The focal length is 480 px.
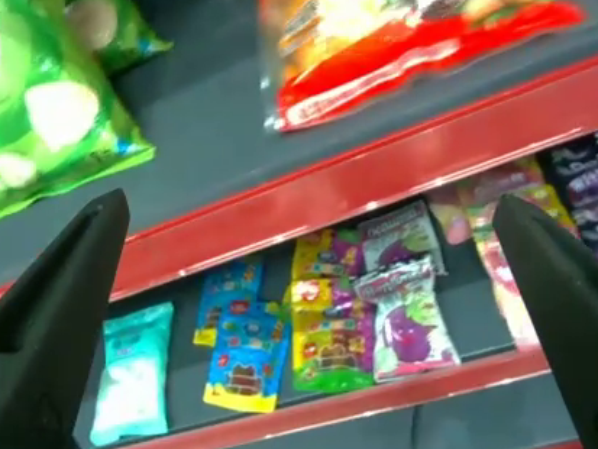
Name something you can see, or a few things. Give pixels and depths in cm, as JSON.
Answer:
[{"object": "green bag", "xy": [32, 107], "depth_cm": 33.4}]

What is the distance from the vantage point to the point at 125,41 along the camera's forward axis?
0.425 metres

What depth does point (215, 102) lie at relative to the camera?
0.359 m

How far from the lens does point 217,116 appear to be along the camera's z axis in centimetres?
34.5

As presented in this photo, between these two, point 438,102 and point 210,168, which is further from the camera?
point 210,168

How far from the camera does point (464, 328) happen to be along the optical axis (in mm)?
600

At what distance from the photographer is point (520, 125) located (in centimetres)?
26.4

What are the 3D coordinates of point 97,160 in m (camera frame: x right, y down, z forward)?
(-0.150, -0.048, 0.352)

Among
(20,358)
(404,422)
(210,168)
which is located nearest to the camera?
(20,358)

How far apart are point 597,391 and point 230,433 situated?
24.53 inches

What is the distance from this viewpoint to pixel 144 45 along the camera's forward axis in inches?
17.09

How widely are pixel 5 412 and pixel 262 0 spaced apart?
304 millimetres

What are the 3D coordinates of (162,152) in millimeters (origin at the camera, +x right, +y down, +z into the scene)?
(-100, -52, 348)

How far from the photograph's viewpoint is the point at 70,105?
33.8 cm

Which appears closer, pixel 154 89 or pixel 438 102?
pixel 438 102

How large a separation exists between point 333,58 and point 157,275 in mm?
180

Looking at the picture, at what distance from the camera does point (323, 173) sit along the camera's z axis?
0.922 feet

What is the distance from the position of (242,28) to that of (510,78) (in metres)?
0.235
